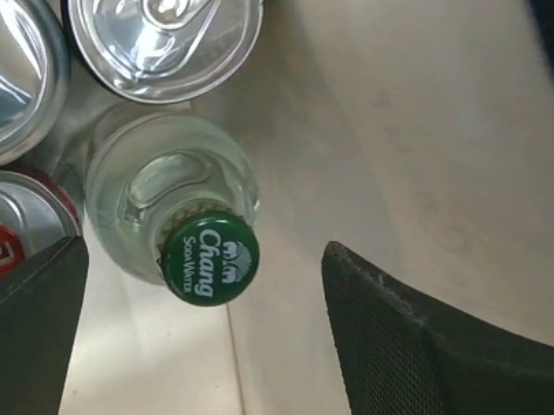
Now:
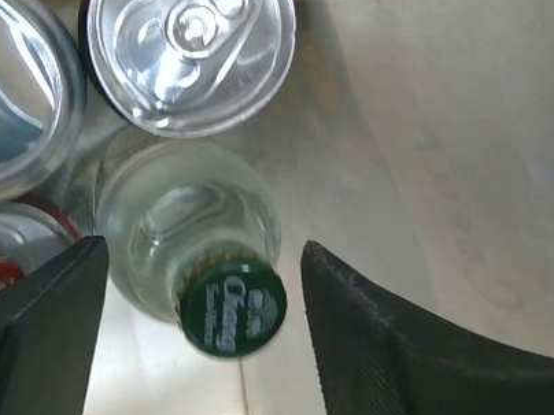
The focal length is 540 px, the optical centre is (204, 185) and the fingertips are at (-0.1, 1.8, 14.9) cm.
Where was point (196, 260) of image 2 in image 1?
[175, 217]
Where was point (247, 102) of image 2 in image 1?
[220, 69]
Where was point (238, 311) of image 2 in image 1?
[214, 260]
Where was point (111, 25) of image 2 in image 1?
[91, 1]
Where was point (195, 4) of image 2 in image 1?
out of view
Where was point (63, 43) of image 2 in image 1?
[47, 19]
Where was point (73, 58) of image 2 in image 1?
[57, 33]
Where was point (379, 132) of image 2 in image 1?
[340, 95]
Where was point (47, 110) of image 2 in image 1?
[34, 81]
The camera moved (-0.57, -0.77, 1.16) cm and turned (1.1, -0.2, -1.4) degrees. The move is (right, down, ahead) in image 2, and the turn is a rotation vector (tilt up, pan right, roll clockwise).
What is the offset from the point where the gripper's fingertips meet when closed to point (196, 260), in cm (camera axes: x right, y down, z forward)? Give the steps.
Same point in image 1: (175, 217)
Lens distortion: small
Without the rotation = (175, 217) rotated by (-1.1, 0.2, 1.4) degrees = (176, 227)
Disparity in y = 227 - 260 = -33 px
Pixels from centre = 227 - 185 = 42 px
Depth = (focal length * move down - pixels from centre * move ahead) / disparity = (540 * (-0.77) - 42 * 1.16) / (-33) = (-415.8 - 48.72) / (-33) = -464.52 / (-33) = 14.1 cm
Right of the camera = (x - centre x) * depth / focal length = (196 - 204) * 14.1 / 540 = -0.2 cm
Down from the camera = (y - centre y) * depth / focal length = (260 - 185) * 14.1 / 540 = 2.0 cm
From the fingertips = (right, down, depth) - fingertips = (-0.2, 2.0, 14.1) - (-0.1, 1.8, 14.9) = (-0.1, 0.2, -0.8) cm
If I closed now, would that point be between the fingertips? yes
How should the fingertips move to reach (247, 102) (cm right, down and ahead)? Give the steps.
Same point in image 1: (220, 69)
Lens distortion: small
Without the rotation = (220, 69) rotated by (-1.1, 0.2, 1.4) degrees = (225, 80)
Disparity in x = 225 - 247 = -22 px
Pixels from centre = 225 - 204 = 21 px
Depth = (focal length * move right - pixels from centre * move ahead) / disparity = (540 * (-0.57) - 21 * 1.16) / (-22) = (-307.8 - 24.36) / (-22) = -332.16 / (-22) = 15.1 cm
Right of the camera = (x - centre x) * depth / focal length = (247 - 204) * 15.1 / 540 = 1.2 cm
Down from the camera = (y - centre y) * depth / focal length = (102 - 185) * 15.1 / 540 = -2.3 cm
From the fingertips = (right, down, depth) - fingertips = (1.2, -2.3, 15.1) - (-0.1, 1.8, 14.9) = (1.3, -4.1, 0.2) cm
If I closed now, would that point be between the fingertips? no
